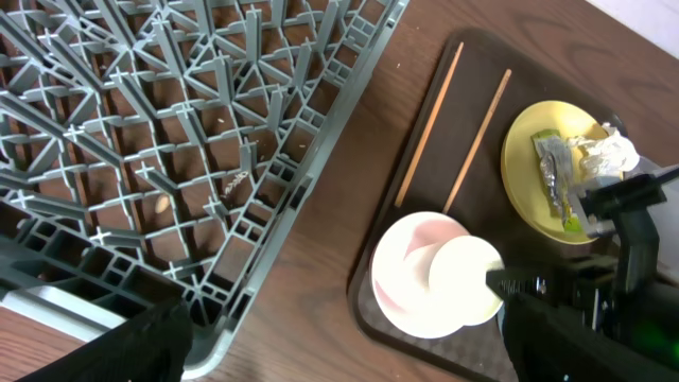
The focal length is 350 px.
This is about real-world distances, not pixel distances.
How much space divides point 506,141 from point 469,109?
60 mm

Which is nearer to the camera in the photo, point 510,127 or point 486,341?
point 486,341

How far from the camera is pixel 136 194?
12.55 inches

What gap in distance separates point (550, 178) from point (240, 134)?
37.0 cm

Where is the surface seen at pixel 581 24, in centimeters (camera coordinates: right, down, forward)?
(35.9, -25.0, 51.1)

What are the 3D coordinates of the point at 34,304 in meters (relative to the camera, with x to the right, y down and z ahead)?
(-0.197, 0.072, 0.218)

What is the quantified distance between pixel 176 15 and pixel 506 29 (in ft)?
1.38

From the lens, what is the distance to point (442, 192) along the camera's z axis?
40.3cm

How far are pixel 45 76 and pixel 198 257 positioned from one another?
8.28 inches

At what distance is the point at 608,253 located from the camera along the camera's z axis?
1.459ft

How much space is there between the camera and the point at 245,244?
338 millimetres

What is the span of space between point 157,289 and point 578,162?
520mm

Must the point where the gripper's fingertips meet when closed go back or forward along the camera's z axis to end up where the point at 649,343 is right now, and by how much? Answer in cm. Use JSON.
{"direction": "forward", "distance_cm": 10.3}

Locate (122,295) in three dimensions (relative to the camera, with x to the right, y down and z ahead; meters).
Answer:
(-0.189, 0.089, 0.293)

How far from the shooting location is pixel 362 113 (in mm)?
399

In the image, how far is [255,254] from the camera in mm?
339

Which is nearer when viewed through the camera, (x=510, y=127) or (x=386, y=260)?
(x=386, y=260)

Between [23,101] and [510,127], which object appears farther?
[510,127]

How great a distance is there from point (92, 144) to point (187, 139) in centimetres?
7.8

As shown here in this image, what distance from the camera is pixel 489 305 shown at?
11.66 inches

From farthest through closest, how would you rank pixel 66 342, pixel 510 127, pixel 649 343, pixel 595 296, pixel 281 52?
pixel 510 127 → pixel 281 52 → pixel 66 342 → pixel 595 296 → pixel 649 343

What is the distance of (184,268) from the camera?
0.31 m

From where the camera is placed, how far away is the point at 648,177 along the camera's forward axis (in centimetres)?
24.0

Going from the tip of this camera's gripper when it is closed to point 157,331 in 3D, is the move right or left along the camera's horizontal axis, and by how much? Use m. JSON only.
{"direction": "left", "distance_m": 0.042}

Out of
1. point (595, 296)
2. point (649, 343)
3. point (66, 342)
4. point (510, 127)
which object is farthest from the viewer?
point (510, 127)

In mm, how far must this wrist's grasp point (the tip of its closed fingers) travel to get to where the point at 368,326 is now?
283

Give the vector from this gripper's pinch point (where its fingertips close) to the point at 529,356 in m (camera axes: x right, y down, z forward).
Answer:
(0.047, 0.007, -0.011)
